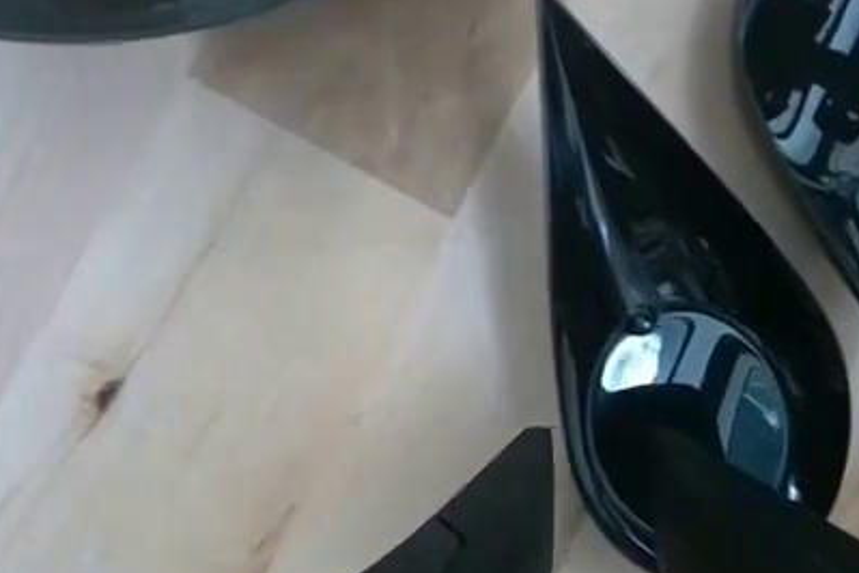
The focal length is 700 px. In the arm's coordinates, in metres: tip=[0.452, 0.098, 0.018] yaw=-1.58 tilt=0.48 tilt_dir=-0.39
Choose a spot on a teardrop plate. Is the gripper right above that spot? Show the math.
Teardrop plate: pixel (696, 386)
Going straight down, the gripper lands at: (603, 453)
Gap right in the picture ≈ 0.015 m
Gap up in the picture ≈ 0.010 m
Picture right, in the arm's axes = (cos(yaw), sin(yaw)) = (cos(-1.58), sin(-1.58)) = (-0.009, -1.000)
Picture up, in the arm's axes = (-sin(yaw), cos(yaw)) = (1.000, -0.009)
Move = gap right × picture right + gap up × picture up = 0.015 × (-0.009, -1.000) + 0.010 × (1.000, -0.009) = (0.010, -0.015) m
Target = tip + move = (0.452, 0.098) + (0.010, -0.015) = (0.462, 0.083) m
Distance to move = √(0.010² + (-0.015)²) = 0.018 m
Lined up (within 0.02 m)? 0.018 < 0.02, so yes
